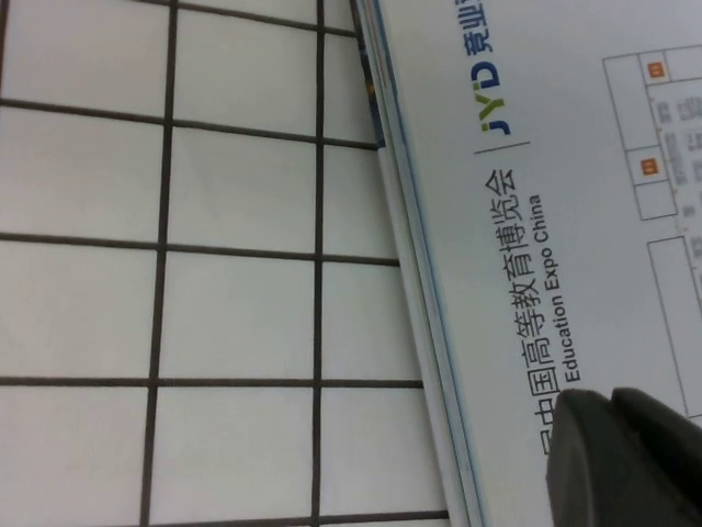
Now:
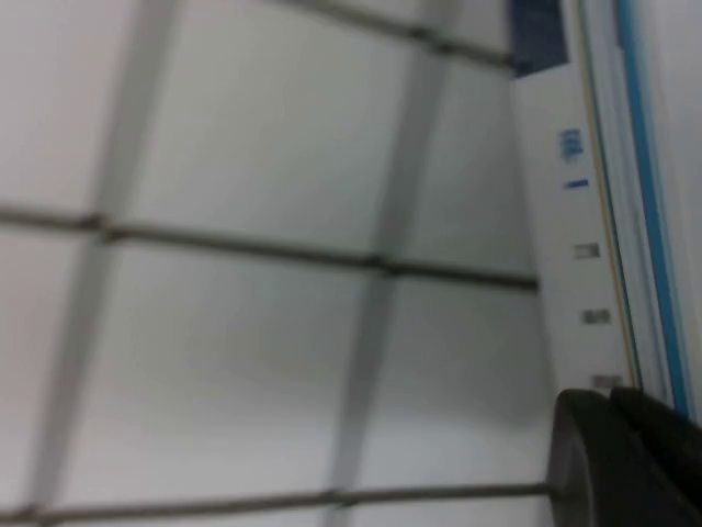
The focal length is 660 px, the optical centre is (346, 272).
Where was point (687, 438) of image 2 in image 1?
on the gripper
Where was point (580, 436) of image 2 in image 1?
on the gripper
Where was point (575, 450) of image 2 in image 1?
on the gripper
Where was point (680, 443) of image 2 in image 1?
on the gripper
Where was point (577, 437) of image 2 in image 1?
on the gripper
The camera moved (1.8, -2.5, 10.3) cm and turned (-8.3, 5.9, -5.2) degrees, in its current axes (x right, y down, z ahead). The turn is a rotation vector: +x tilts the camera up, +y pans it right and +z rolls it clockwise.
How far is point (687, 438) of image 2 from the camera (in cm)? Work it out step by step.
Match in image 1: it moves with the camera, so can't triangulate
Depth ≈ 9.2 cm
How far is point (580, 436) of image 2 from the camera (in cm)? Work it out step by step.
Match in image 1: it moves with the camera, so can't triangulate
Depth ≈ 9.5 cm
